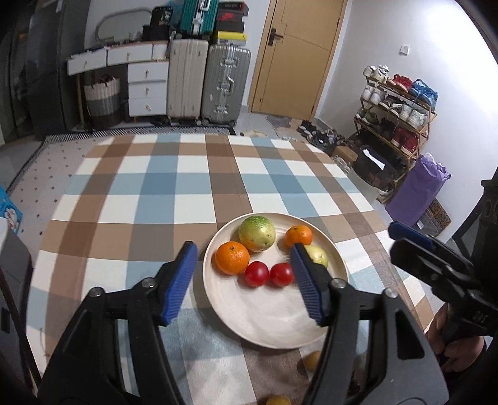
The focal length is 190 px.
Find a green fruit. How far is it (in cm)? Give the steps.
Position in the image: (256, 231)
Edges: (244, 220), (270, 246)
Span in pixels = √((270 - 244)² + (246 - 220)²) = 37 px
Real span ≈ 4.8 cm
Distance from the camera = focal length × real span / span in pixels = 190 × 4.8 / 37 = 24.6 cm
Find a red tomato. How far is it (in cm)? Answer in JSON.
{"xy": [280, 273], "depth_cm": 21.5}
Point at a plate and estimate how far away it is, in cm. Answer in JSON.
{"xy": [270, 316], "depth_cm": 19.5}
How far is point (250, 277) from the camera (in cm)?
21.1
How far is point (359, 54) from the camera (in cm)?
145.6
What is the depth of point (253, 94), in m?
2.036
